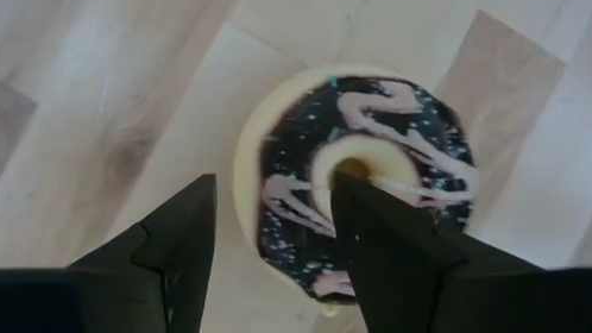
(1) How far forward must the end effector still travel before its fingertips draw even with the chocolate-iced donut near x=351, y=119 in inches? Leave out the unit.
Solution: 0.7
(2) sideways + vertical offset from gripper axis to the chocolate-iced donut
[inches]
Solution: right by 0.9, then up by 0.6
